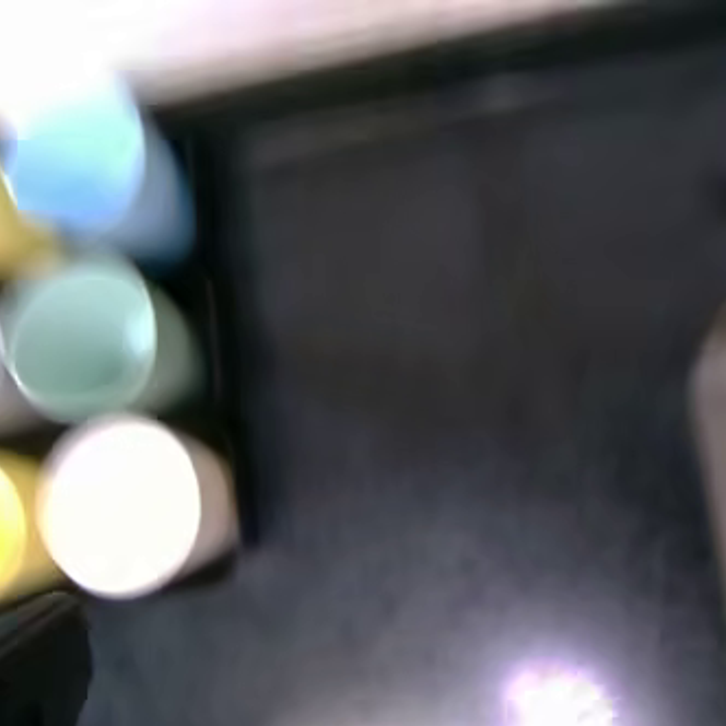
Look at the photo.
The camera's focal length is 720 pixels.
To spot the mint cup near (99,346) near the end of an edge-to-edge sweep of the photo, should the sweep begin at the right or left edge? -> right
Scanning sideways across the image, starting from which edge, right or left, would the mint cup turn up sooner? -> left
